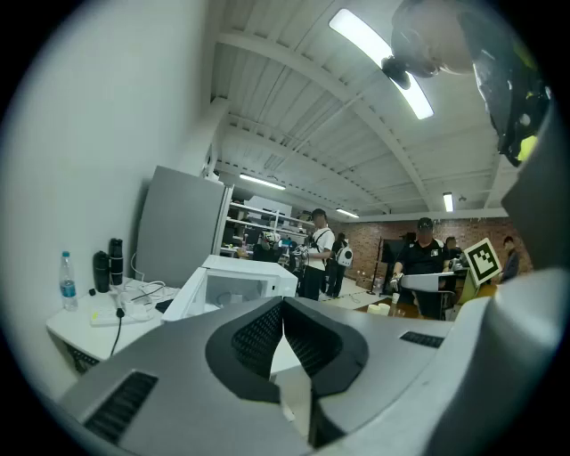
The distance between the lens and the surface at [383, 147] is 173.3 centimetres.
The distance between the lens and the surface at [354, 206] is 441.9 centimetres.
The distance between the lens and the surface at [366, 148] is 189.3 centimetres.
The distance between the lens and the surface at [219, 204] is 86.2 centimetres.
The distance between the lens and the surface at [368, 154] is 202.8 centimetres.
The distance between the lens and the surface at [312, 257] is 169.9 centimetres.
